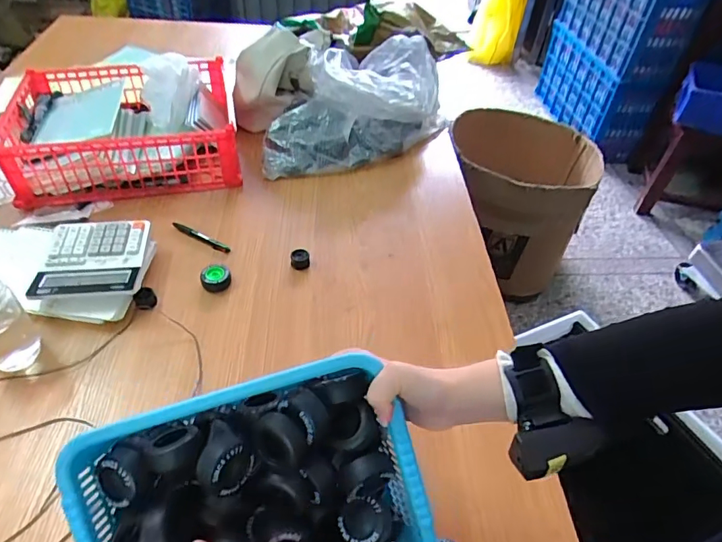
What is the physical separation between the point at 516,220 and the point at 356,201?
62.9cm

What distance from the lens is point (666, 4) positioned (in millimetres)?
1707

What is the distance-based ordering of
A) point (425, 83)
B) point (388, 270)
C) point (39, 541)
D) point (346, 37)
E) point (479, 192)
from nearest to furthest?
1. point (39, 541)
2. point (388, 270)
3. point (425, 83)
4. point (346, 37)
5. point (479, 192)

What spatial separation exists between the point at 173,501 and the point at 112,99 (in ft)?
3.251

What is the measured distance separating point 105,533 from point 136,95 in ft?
3.329

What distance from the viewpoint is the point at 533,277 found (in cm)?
163.6

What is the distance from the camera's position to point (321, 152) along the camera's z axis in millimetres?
1039

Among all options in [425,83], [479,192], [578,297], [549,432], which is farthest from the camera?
[578,297]

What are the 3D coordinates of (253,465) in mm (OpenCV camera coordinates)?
(-100, 179, 438)

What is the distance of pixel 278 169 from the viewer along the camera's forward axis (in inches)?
41.08

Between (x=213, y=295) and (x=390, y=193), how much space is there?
0.450 metres

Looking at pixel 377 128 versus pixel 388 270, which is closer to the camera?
pixel 388 270

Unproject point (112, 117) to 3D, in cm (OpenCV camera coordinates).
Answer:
(-57.9, -35.7, 108.5)

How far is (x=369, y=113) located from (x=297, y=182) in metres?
0.217

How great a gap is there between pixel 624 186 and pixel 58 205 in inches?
79.02

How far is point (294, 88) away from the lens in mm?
1102

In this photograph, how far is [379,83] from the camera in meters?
1.042

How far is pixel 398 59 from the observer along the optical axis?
1.074 meters

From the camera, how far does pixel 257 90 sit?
1147 millimetres

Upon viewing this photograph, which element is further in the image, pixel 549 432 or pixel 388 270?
pixel 388 270

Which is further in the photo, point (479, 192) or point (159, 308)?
point (479, 192)

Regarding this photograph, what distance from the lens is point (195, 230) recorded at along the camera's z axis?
92.0 centimetres

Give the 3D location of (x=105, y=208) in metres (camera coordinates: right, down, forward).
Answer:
(-0.530, -0.130, 0.962)
